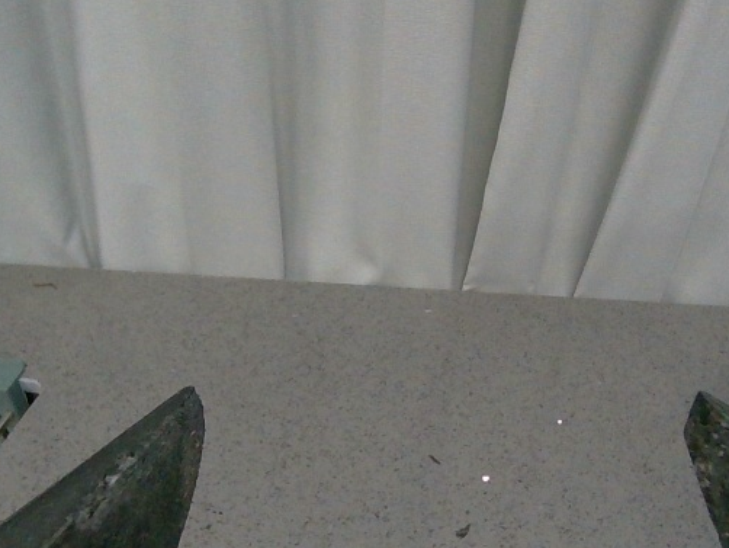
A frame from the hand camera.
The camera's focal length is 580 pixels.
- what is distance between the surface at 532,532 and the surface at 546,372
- 6.9 inches
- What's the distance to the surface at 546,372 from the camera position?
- 20.7 inches
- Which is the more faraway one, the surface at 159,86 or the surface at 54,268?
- The surface at 54,268
